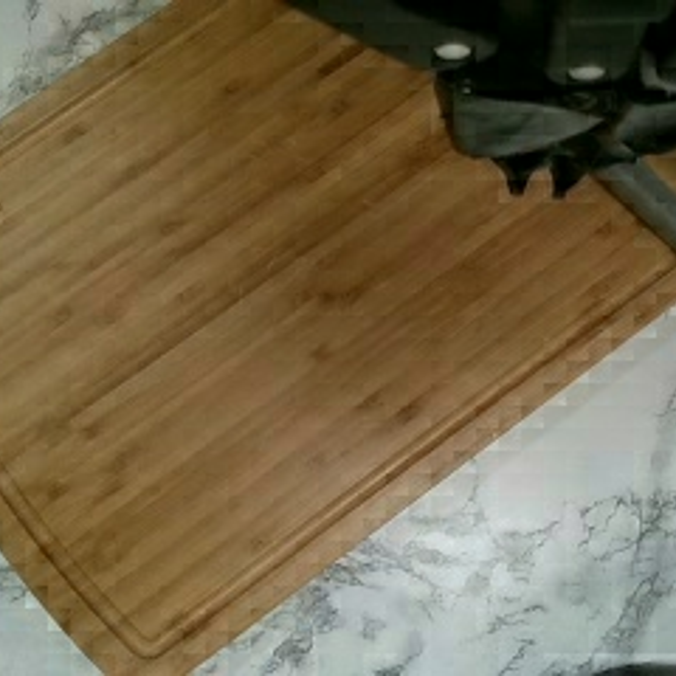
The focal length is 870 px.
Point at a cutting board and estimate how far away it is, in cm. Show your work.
Location: (243, 339)
Edges: (86, 65), (414, 498)
Size in pixels = sqrt((414 - 86)^2 + (498 - 65)^2) = 543 px
Actual size: about 29.8 cm
Depth = focal length * actual size / size in pixels = 870 * 29.8 / 543 = 47.7 cm
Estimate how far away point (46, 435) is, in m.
0.439
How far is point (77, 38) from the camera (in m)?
0.499
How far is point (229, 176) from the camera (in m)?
0.461
